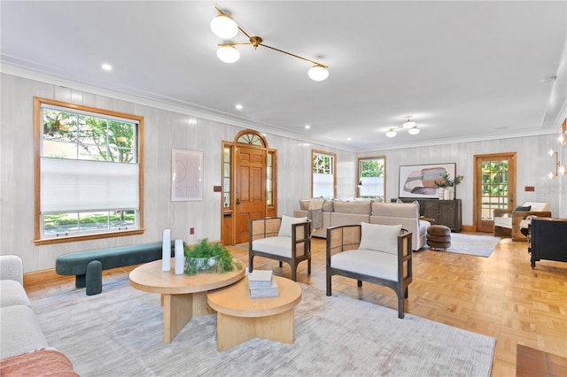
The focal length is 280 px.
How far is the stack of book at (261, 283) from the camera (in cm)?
213.7
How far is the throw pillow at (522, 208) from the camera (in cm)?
627.7
